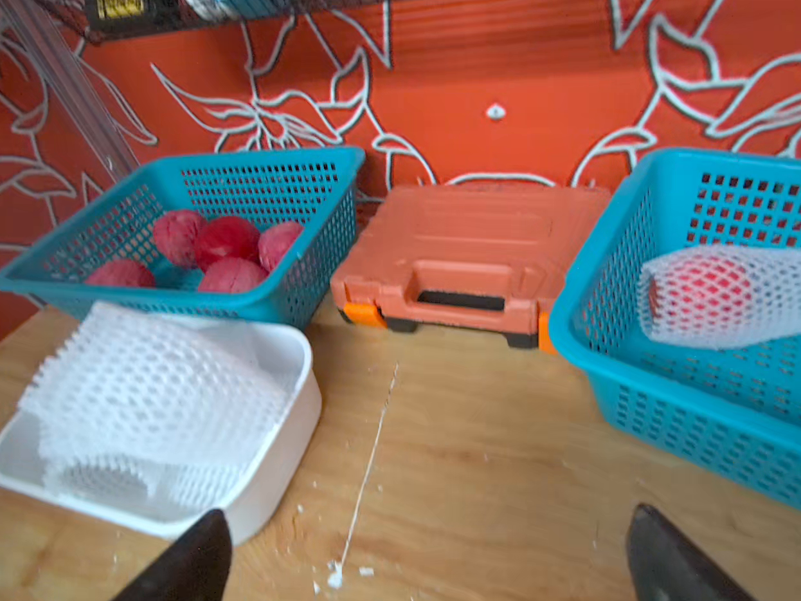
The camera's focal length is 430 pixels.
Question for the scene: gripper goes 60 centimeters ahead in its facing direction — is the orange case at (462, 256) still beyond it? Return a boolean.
False

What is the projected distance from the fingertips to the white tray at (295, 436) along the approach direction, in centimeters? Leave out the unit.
19.1

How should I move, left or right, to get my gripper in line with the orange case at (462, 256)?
right

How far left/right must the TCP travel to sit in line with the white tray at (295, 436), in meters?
left by 0.110

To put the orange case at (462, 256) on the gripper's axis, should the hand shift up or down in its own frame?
down

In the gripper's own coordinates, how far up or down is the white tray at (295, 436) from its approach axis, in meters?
down by 0.165

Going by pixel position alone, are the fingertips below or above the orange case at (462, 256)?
Below

